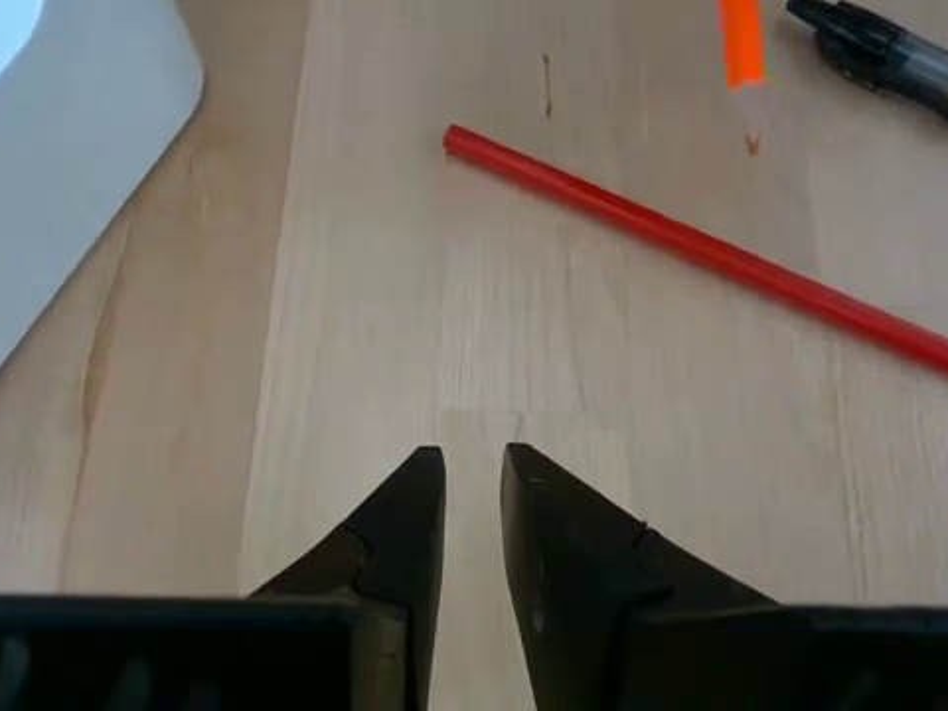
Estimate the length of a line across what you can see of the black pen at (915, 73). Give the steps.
Real span: about 1.4 cm
Edges: (906, 96), (929, 43)
Span in the image = sqrt((929 - 906)^2 + (96 - 43)^2) = 58 px
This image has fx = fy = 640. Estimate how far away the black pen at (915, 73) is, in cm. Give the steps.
Depth = focal length * real span / span in the image = 640 * 1.4 / 58 = 15.4 cm
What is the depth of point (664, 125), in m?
0.17
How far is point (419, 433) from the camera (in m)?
0.16
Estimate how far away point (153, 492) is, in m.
0.17
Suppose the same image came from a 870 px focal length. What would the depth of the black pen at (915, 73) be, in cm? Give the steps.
Depth = focal length * real span / span in the image = 870 * 1.4 / 58 = 21.0 cm
